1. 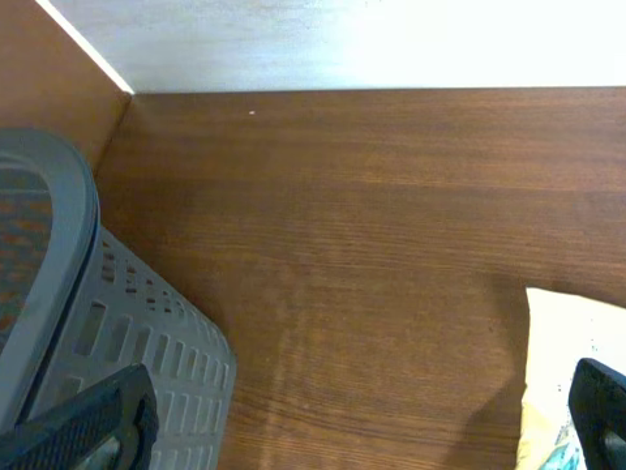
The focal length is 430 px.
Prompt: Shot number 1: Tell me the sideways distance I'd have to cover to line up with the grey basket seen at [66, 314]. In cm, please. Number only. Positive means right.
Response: -12.0

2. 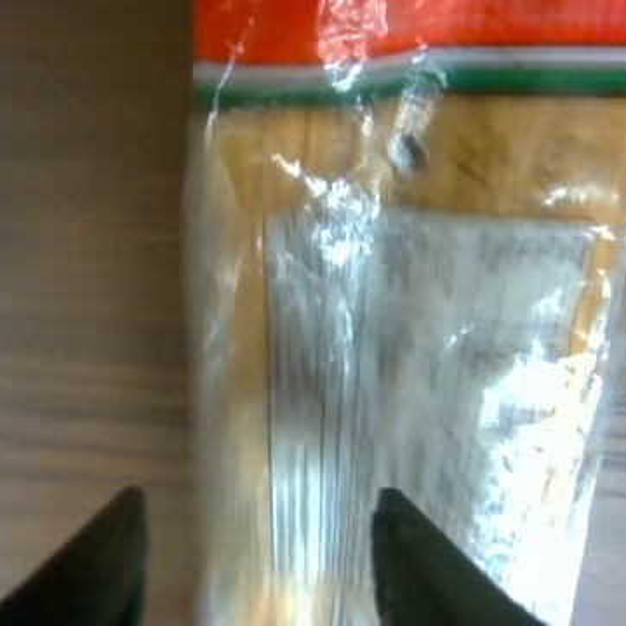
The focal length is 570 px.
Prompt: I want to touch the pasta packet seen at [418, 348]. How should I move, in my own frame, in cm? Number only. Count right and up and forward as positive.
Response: [3.5, 1.2, 3.9]

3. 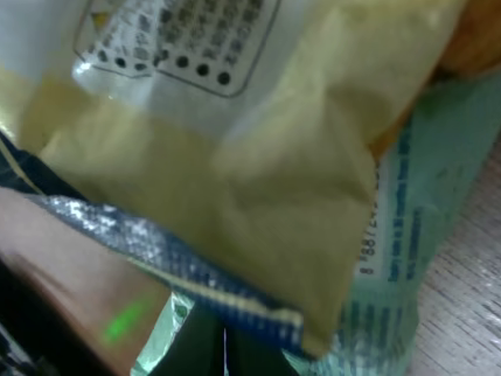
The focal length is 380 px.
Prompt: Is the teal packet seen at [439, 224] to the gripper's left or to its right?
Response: right

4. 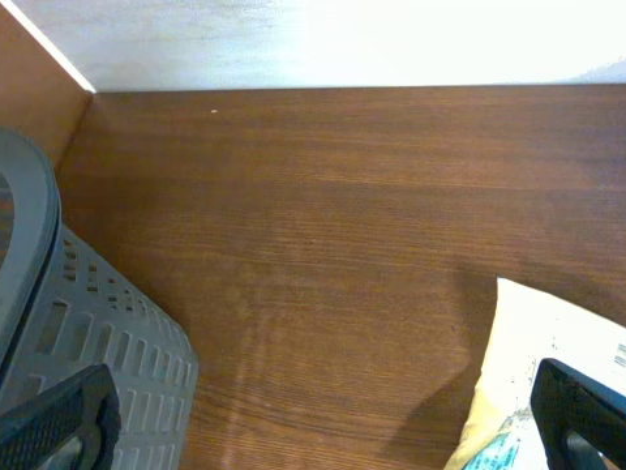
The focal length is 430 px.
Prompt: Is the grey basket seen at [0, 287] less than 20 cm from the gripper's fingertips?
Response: yes

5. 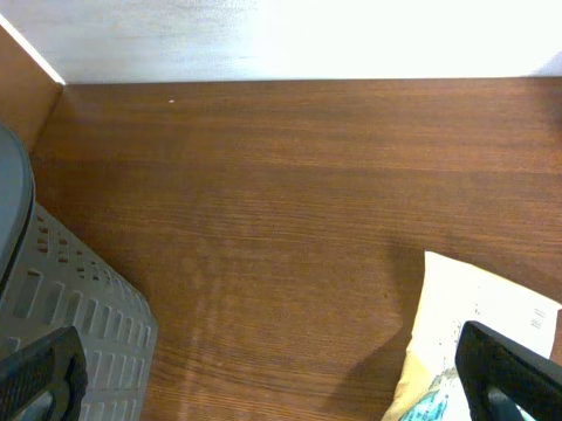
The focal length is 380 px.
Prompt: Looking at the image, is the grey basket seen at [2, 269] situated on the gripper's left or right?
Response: left

